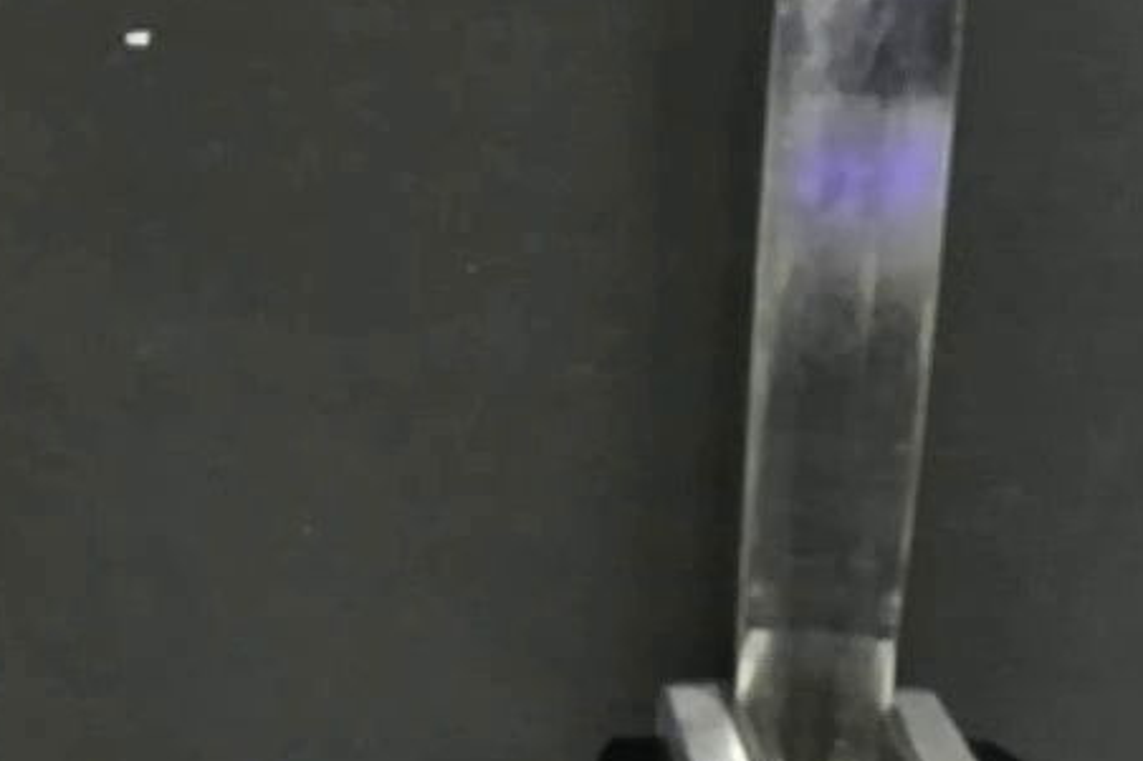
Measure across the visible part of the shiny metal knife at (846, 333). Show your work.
Real size ≈ 1.5 cm
Edge pixels: (754, 326), (933, 341)
Apparent size = √((933 − 754)² + (341 − 326)²) = 180 px
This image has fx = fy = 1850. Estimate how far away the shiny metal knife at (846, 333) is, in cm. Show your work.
Depth = focal length × real size ÷ apparent size = 1850 × 1.5 ÷ 180 = 15.4 cm
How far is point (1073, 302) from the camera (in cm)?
17.7
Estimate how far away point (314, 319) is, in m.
0.180
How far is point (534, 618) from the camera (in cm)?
18.9
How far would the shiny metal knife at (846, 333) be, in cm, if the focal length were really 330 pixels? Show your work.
Depth = focal length × real size ÷ apparent size = 330 × 1.5 ÷ 180 = 2.8 cm
